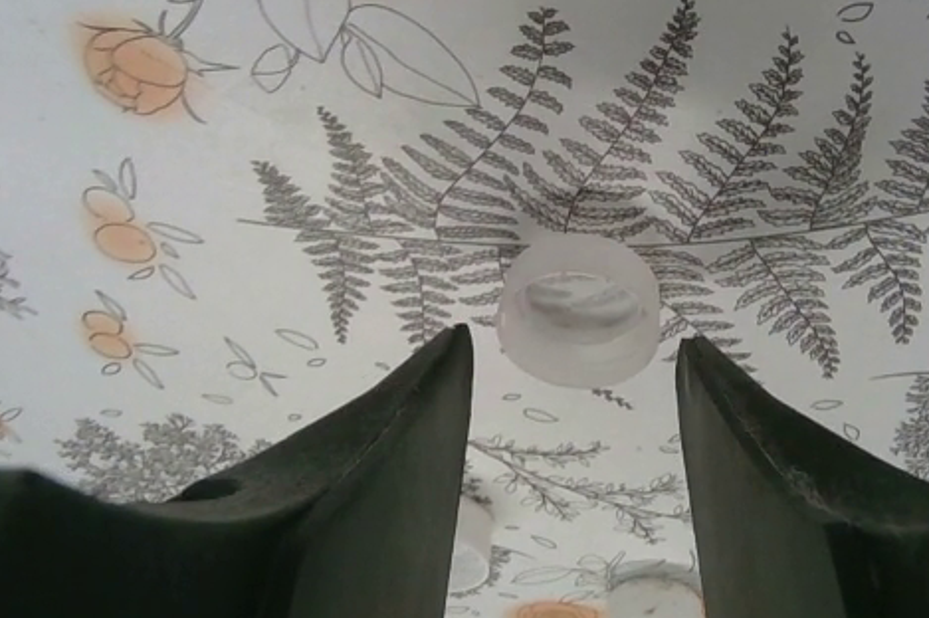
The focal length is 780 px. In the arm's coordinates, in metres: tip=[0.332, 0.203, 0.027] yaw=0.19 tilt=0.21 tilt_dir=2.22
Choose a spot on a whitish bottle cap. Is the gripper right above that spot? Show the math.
Whitish bottle cap: pixel (579, 311)
Going straight down, the gripper lands at: (579, 307)
Offset right in the image ~ 0.001 m
Offset up in the image ~ -0.002 m
Image right, in the arm's axes = (cos(yaw), sin(yaw)) = (cos(0.19), sin(0.19)) = (0.982, 0.189)
Image up, in the arm's axes = (-sin(yaw), cos(yaw)) = (-0.189, 0.982)
Move = offset right * image right + offset up * image up = 0.001 * (0.982, 0.189) + (-0.002) * (-0.189, 0.982) = (0.001, -0.002) m
New position = tip + move = (0.332, 0.203) + (0.001, -0.002) = (0.333, 0.201) m
Length of the move = sqrt(0.001**2 + (-0.002)**2) = 0.002 m
Lined up (within 0.02 m)? 0.002 < 0.02, so yes
